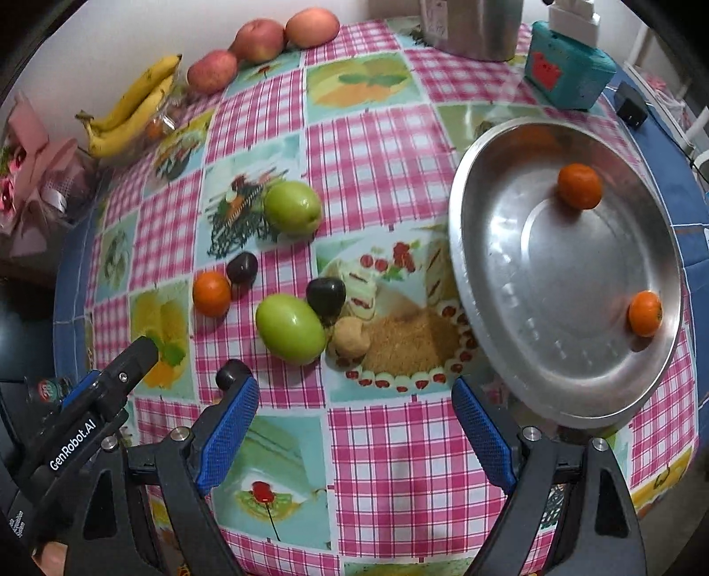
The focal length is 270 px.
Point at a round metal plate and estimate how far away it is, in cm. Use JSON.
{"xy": [487, 247], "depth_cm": 17.2}
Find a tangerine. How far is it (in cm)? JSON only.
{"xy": [211, 293], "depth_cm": 18.6}
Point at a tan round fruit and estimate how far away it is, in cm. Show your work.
Pixel: (350, 339)
Edges: (341, 318), (358, 357)
Apparent size = sqrt((358 - 341)**2 + (357 - 318)**2) = 43 px
Real size ~ 2.7 cm
Depth = focal length * real size / apparent size = 270 * 2.7 / 43 = 17.0 cm
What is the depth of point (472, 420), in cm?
8.7
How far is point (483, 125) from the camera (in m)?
0.185
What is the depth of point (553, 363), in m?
0.152
